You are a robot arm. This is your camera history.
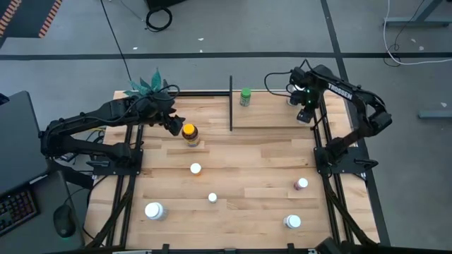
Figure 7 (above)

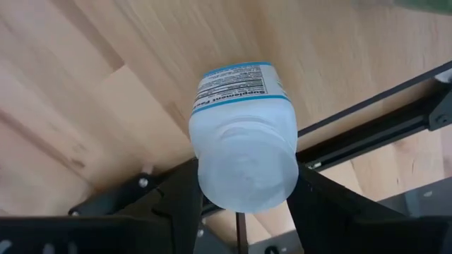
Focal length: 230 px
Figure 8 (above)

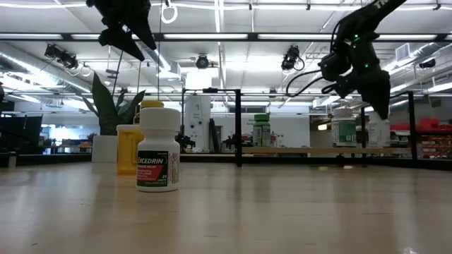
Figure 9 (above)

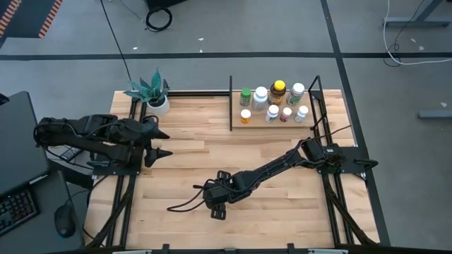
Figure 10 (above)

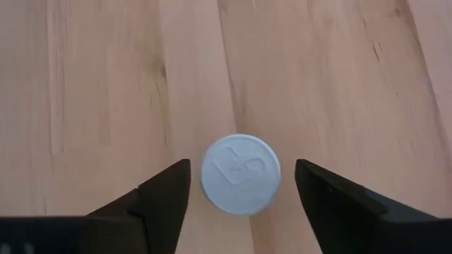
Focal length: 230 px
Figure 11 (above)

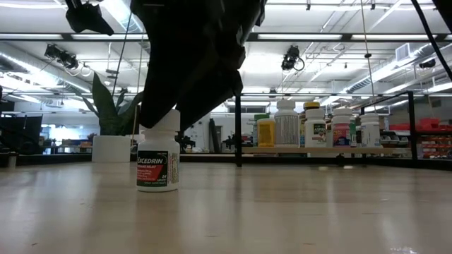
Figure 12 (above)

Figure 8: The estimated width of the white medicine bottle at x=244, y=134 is 47 millimetres.
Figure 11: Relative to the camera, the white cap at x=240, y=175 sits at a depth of 92 millimetres.
